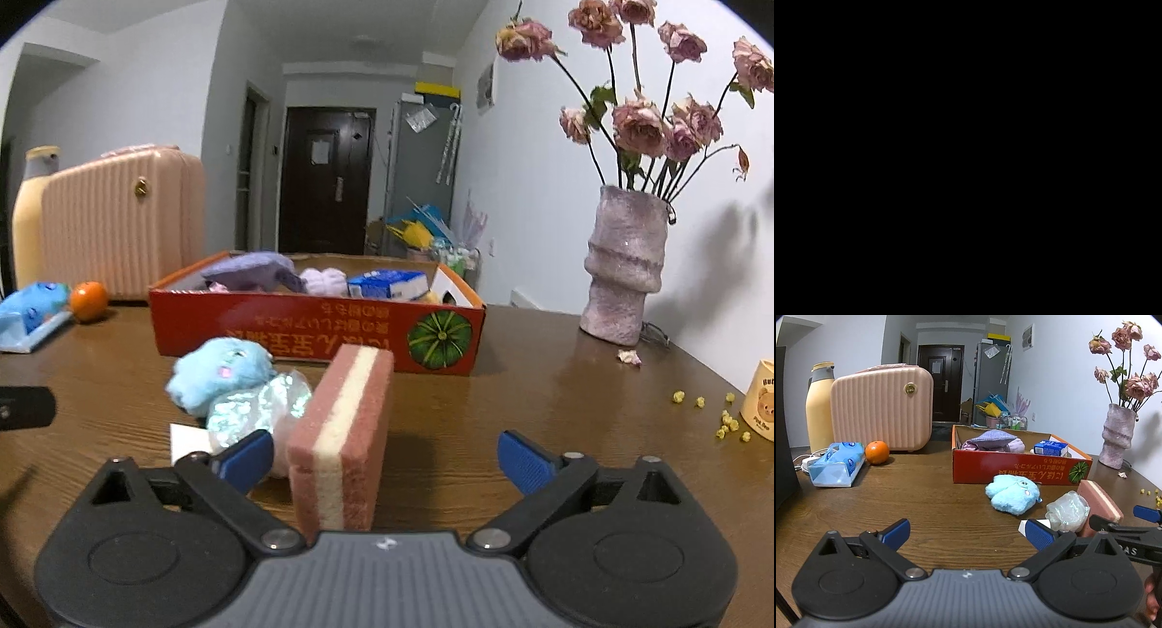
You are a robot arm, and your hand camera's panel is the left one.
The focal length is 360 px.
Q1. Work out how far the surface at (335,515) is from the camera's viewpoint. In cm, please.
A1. About 13.9 cm.

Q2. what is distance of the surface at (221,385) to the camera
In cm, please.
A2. Its depth is about 23.5 cm.

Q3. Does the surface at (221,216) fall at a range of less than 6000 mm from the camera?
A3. yes

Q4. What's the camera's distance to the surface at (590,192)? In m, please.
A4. Close to 0.882 m.

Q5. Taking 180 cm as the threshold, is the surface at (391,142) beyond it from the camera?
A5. yes

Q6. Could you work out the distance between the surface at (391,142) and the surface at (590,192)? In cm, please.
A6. About 224.7 cm.

